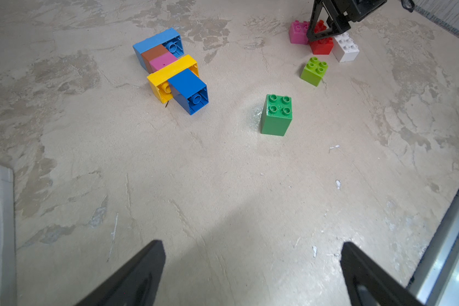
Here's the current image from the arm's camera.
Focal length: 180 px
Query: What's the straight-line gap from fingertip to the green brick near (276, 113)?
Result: roughly 5.9 in
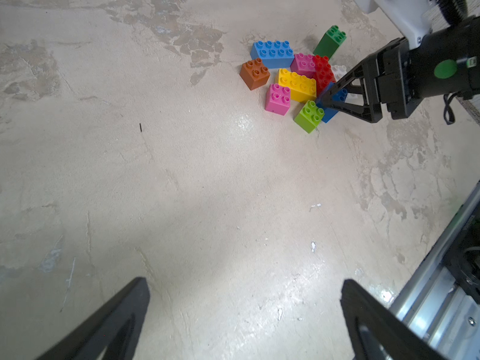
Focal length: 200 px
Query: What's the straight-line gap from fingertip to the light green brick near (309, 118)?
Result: roughly 9.7 in
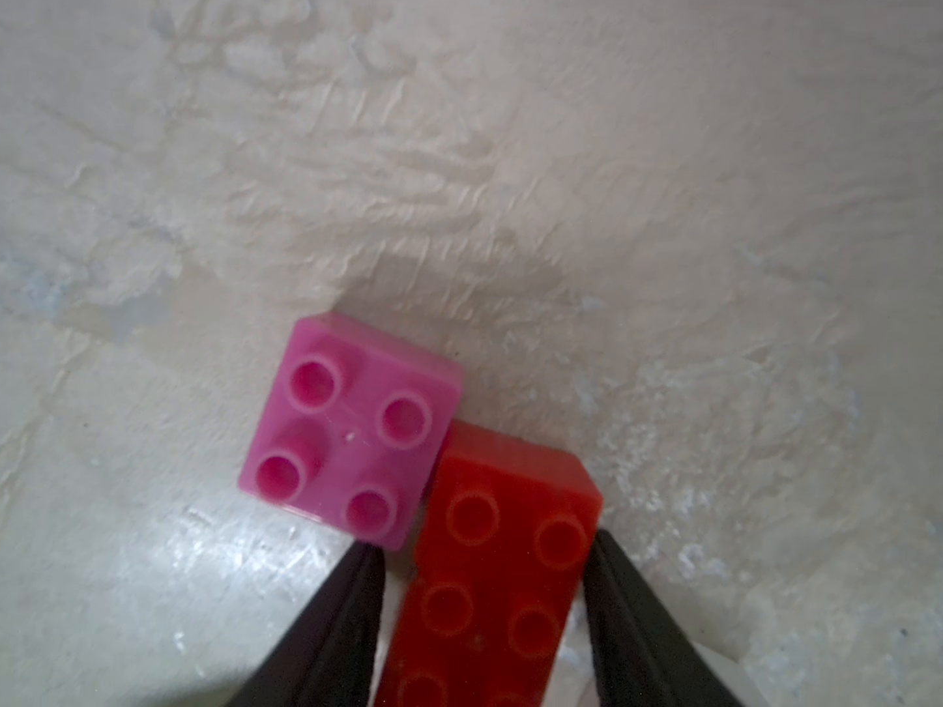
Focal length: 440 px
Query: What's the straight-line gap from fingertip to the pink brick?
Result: roughly 1.8 in
